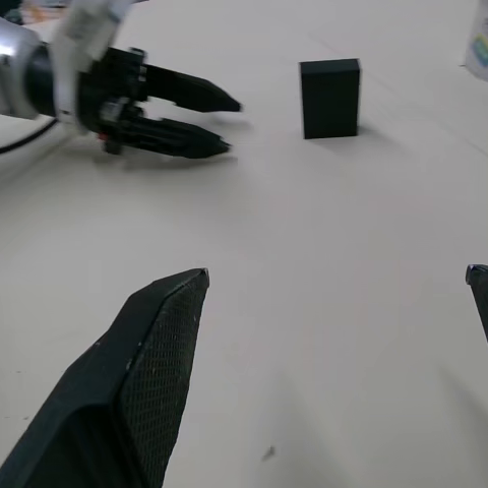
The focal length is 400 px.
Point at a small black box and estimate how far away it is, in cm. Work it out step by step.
Pixel: (328, 81)
Edge pixels: (329, 61), (334, 136)
Size in the image = √((334 − 329)² + (136 − 61)²) = 75 px
Real size ≈ 5.6 cm
Distance = focal length × real size ÷ size in the image = 400 × 5.6 ÷ 75 = 29.9 cm
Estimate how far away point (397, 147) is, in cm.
31.5
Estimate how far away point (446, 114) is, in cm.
34.6
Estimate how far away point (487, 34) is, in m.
0.357
